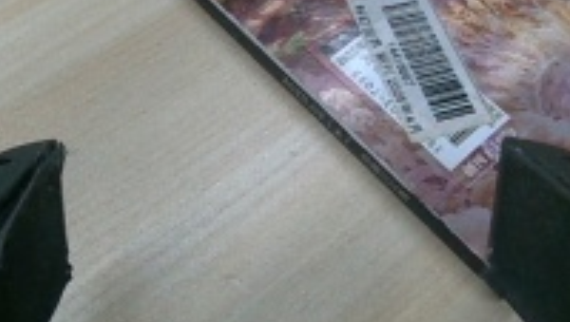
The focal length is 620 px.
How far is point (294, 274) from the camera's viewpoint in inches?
4.92

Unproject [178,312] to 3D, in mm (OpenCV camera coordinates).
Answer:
(-21, 29, 119)

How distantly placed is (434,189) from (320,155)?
25mm

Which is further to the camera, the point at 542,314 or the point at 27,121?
the point at 27,121

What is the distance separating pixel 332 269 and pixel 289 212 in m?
0.014

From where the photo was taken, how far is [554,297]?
0.085 meters

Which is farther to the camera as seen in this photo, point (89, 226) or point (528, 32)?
point (528, 32)

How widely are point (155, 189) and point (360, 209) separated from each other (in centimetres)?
4.3

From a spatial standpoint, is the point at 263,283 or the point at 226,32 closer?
the point at 263,283

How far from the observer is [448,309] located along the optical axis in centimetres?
12.5

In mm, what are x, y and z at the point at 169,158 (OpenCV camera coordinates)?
(-25, -1, 133)

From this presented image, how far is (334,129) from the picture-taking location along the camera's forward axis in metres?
0.139

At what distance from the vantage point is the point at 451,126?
0.455 feet

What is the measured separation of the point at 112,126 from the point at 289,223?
4.4 centimetres

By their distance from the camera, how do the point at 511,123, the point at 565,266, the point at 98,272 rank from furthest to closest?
the point at 511,123
the point at 98,272
the point at 565,266

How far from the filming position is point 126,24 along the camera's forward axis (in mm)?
147

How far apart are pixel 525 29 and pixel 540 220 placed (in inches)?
3.06

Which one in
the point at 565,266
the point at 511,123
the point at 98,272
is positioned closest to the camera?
the point at 565,266

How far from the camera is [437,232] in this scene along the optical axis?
130 mm

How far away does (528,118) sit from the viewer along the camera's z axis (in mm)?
143

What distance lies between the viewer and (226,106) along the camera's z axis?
14.1 centimetres

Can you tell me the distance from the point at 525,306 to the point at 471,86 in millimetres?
66

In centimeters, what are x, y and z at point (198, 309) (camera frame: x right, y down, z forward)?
(-1.7, 2.9, 12.0)
